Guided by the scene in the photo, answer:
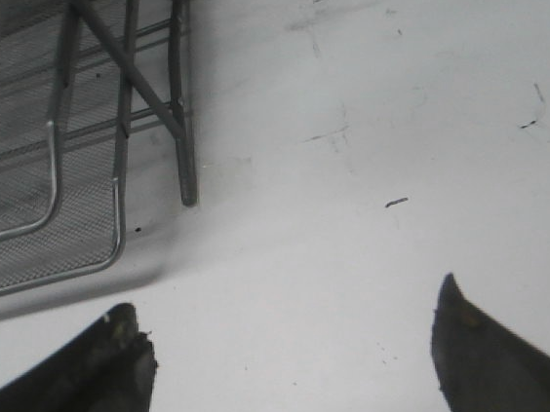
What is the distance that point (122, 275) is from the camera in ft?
1.208

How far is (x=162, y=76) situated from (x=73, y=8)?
0.125 metres

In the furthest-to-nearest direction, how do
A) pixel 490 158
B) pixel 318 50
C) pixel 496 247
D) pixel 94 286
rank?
pixel 318 50
pixel 94 286
pixel 490 158
pixel 496 247

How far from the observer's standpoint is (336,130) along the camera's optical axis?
0.358 metres

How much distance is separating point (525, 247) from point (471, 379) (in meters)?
0.216

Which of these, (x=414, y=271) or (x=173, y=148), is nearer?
(x=414, y=271)

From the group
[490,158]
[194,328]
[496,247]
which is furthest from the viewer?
[194,328]

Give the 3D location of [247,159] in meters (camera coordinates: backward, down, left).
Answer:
(-0.375, -0.037, 0.022)

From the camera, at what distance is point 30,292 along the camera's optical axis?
39.2 cm

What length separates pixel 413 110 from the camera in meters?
0.342

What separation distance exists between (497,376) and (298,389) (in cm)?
22.4

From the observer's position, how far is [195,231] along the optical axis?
36.3cm

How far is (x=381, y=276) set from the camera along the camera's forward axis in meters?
0.300

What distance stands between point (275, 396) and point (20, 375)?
7.83 inches

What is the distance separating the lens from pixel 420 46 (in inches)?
14.33

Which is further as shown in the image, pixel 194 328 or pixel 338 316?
pixel 194 328

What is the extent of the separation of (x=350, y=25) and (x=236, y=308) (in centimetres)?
24.6

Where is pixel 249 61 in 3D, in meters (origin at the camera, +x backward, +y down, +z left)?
(-0.419, -0.126, 0.023)

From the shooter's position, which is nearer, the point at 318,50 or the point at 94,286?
the point at 94,286

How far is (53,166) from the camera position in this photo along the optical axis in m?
0.270

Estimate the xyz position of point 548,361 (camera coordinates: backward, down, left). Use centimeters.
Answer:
(-8.1, 2.6, -4.6)

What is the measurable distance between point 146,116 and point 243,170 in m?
0.106

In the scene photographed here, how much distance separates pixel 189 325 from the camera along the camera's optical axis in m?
0.331
